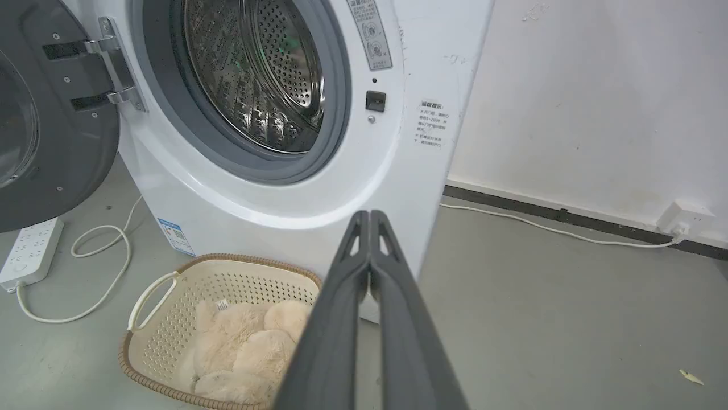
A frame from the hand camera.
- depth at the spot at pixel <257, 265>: 547 millimetres
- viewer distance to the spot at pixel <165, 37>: 415 millimetres
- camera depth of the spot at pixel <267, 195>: 482 millimetres
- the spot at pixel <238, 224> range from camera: 532 millimetres
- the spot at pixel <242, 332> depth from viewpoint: 469 millimetres
